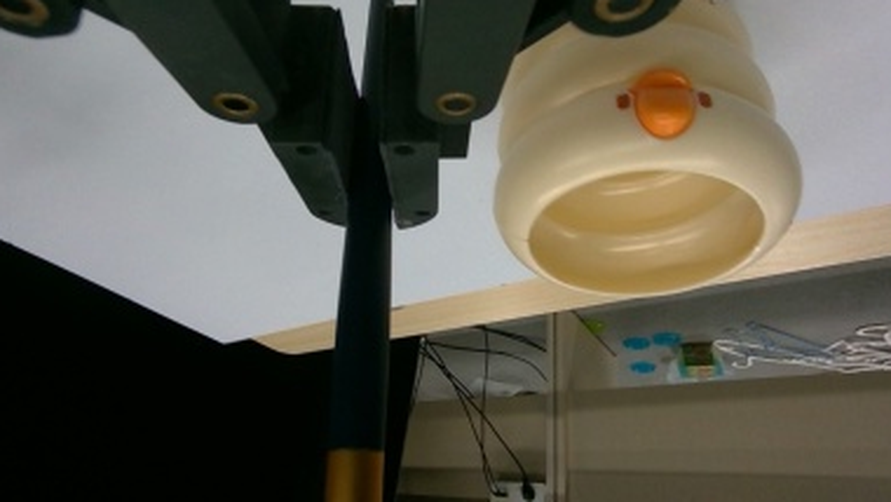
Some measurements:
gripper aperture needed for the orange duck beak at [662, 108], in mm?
Approximately 21 millimetres.
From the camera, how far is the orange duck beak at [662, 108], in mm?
Its depth is about 146 millimetres.
